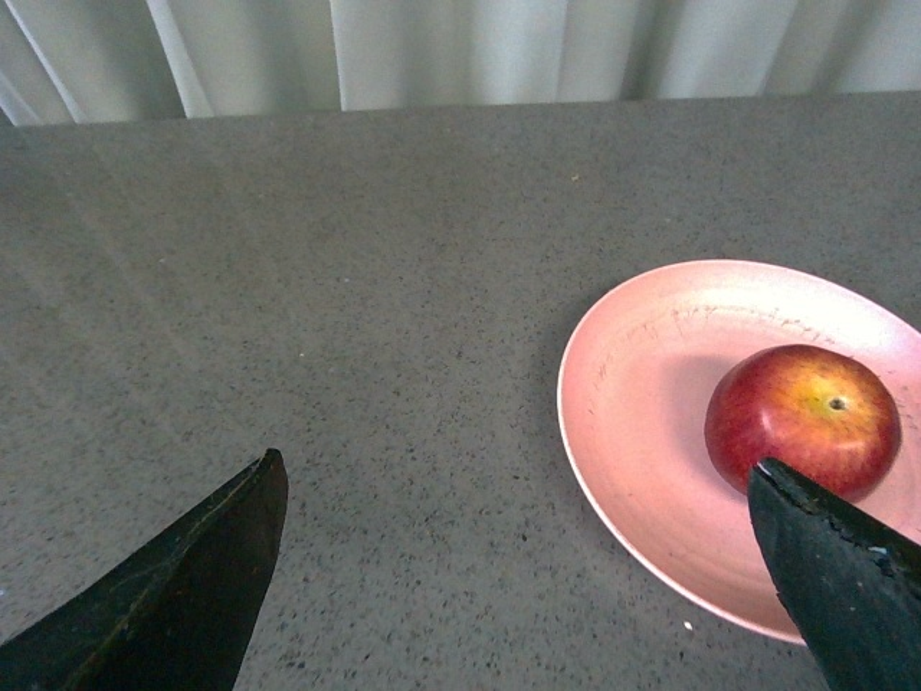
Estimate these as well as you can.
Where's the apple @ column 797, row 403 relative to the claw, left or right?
right
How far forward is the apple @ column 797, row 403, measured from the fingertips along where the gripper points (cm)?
about 13cm
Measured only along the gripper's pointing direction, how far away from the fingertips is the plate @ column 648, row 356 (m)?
about 0.23m
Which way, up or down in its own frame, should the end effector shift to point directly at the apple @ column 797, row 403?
down
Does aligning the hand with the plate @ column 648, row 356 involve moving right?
yes
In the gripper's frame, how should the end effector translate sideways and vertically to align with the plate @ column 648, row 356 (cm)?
11cm right, then 11cm down
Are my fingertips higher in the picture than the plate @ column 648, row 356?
no
